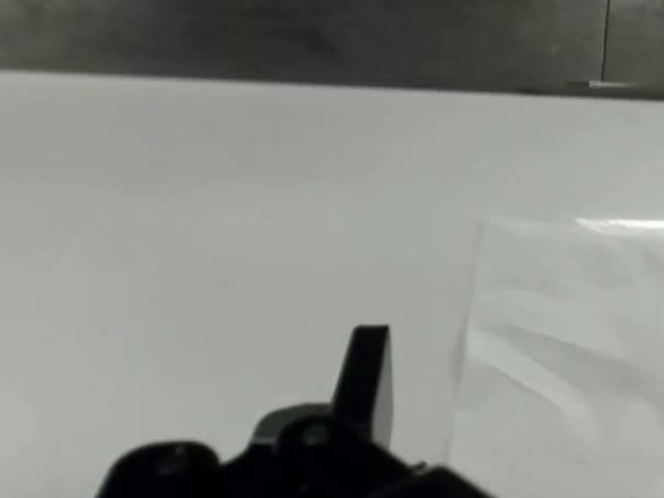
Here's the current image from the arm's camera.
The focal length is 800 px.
the spot at 553,203 camera distance = 32.6 centimetres
3D distance between the spot at 521,213 and the spot at 553,203 = 1.4 centimetres
the spot at 294,16 distance to camera = 123.0 centimetres
the spot at 304,442 z distance from camera = 11.4 centimetres
